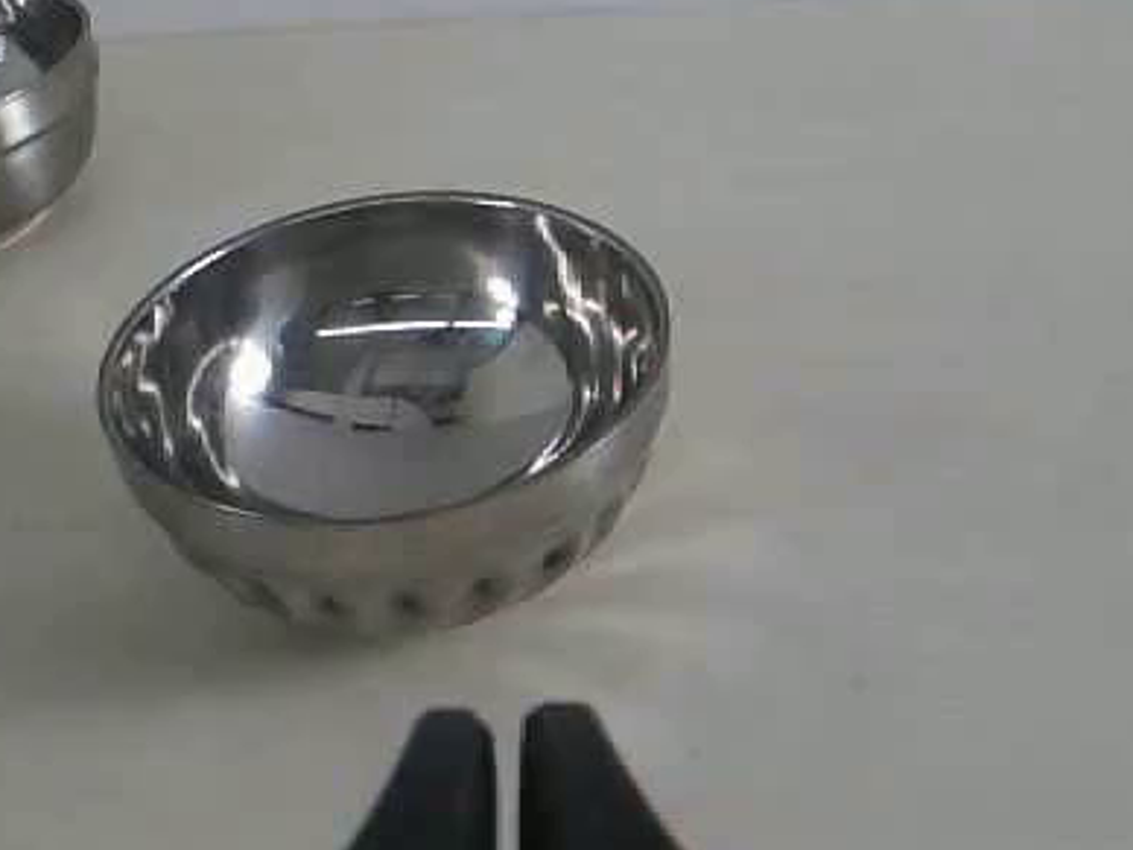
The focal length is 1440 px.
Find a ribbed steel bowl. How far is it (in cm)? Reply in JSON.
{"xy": [381, 407], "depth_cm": 36.4}
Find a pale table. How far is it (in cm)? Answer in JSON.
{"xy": [1102, 661], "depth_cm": 33.3}
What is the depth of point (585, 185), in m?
0.532
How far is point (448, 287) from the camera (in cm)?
37.9
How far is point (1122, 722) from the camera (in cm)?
32.0
